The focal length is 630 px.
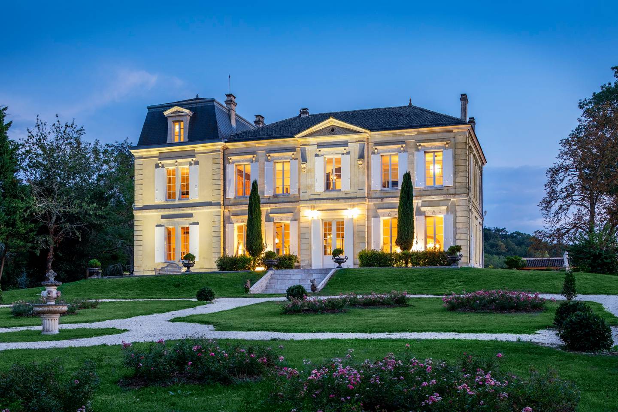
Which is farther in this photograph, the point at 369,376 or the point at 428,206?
the point at 428,206

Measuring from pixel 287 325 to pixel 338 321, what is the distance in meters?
1.19

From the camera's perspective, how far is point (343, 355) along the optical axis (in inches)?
360

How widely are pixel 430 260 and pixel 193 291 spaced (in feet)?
32.9

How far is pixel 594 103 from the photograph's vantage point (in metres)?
35.2

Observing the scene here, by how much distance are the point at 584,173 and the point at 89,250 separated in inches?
1081

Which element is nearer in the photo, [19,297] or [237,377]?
[237,377]

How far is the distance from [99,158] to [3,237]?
37.7 feet

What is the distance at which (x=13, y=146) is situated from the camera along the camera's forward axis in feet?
96.8

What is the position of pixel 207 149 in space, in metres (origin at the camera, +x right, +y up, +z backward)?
(-5.18, 2.92, -32.28)

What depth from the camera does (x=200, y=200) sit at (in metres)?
32.3

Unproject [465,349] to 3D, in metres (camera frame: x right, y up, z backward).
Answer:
(2.35, -2.14, -9.43)

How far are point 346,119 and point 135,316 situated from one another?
19424 millimetres

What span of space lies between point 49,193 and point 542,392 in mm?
33542

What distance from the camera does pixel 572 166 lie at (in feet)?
104

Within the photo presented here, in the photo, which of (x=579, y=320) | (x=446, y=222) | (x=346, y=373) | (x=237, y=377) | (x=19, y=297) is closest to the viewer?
(x=346, y=373)

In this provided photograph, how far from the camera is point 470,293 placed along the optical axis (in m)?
16.7

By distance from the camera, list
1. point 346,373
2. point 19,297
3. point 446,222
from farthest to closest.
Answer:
1. point 446,222
2. point 19,297
3. point 346,373

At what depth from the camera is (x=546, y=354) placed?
9.05 meters

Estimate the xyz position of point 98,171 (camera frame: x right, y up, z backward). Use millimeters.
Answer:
(-13116, 2175, -39156)

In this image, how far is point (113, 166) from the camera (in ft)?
136

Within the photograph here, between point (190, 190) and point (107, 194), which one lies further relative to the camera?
point (107, 194)

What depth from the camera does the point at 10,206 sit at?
29.4 meters
